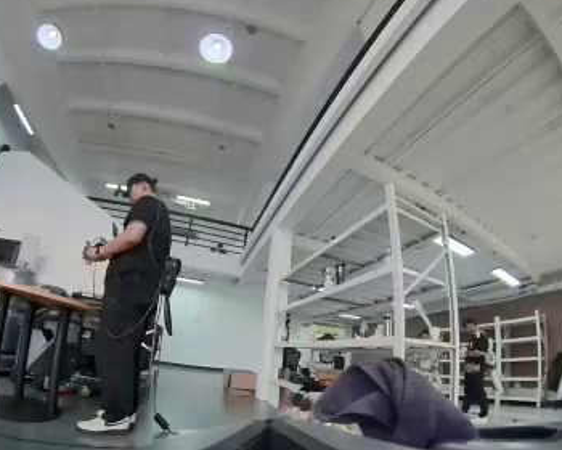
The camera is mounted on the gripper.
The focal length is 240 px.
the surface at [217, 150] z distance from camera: 6.9 m
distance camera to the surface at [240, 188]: 8.2 m
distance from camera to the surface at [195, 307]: 5.2 m
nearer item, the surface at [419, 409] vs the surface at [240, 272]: The surface at [419, 409]
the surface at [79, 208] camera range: 3.5 m
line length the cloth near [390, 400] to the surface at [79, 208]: 4.9 m
